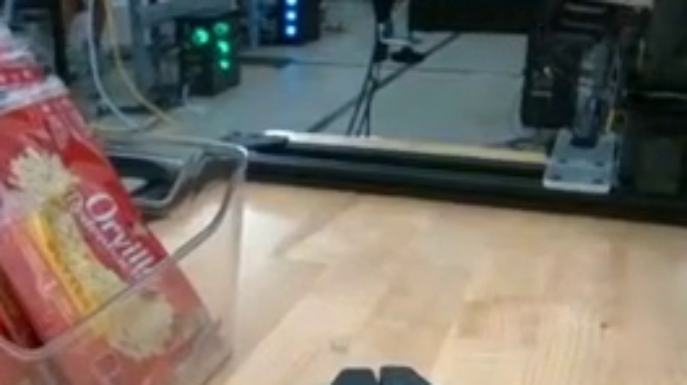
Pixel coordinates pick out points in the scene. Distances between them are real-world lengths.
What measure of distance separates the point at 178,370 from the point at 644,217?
39.5cm

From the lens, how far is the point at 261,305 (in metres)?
0.501

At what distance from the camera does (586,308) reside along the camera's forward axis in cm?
50.3

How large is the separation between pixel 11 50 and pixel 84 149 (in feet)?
0.224

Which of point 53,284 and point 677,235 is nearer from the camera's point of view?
point 53,284

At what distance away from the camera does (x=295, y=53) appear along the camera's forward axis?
5.945 m

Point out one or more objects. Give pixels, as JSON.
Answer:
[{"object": "clear bin", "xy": [199, 185]}]

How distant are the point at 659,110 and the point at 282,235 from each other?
293mm

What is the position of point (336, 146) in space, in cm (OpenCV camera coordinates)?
(-0.7, -4.0, 78.6)

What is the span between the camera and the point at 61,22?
485.1 centimetres

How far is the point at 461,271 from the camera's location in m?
0.553

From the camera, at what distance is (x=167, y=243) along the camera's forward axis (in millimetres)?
600

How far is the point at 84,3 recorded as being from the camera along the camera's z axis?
16.128 feet

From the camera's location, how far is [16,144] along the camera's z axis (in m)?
0.388

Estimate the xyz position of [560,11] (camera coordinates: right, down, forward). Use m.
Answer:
(0.119, -0.099, 0.484)

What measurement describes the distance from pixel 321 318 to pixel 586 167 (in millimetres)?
315

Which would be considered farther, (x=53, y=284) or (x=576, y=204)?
(x=576, y=204)
